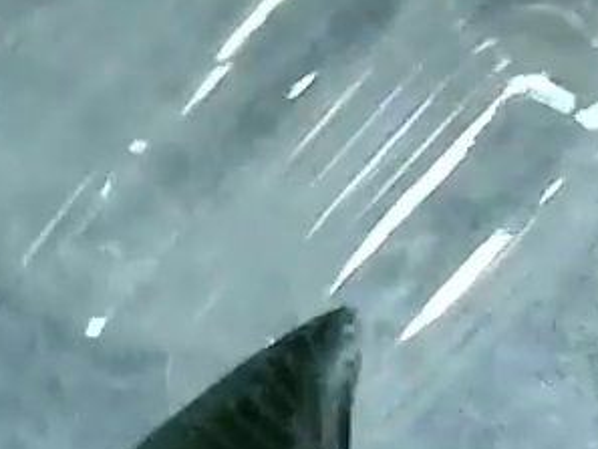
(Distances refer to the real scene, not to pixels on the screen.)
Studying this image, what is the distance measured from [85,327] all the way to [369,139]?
7.4 centimetres

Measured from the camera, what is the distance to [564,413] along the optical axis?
189 millimetres

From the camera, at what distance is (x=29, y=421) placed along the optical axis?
21.4 cm

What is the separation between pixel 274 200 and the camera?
0.190 metres

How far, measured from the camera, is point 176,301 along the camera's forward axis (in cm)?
20.0

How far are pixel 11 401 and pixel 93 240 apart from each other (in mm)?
42

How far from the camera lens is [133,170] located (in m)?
0.193

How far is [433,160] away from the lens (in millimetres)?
180

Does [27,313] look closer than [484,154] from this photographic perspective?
No

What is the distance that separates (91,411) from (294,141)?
7.6cm

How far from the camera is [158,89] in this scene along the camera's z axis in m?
0.188

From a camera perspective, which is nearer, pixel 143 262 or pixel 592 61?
pixel 592 61

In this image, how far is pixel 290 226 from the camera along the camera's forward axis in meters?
0.190

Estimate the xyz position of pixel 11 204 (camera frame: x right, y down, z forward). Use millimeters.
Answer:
(-58, -5, 201)

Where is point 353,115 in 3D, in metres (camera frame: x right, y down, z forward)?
(0.011, -0.022, 0.181)

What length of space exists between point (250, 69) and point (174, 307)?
0.054 metres

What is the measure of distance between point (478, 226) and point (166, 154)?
6.5cm

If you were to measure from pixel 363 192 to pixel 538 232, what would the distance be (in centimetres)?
3.7

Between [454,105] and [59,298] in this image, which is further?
[59,298]

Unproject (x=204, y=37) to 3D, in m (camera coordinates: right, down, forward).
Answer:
(-0.018, -0.037, 0.183)

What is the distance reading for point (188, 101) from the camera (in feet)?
0.614
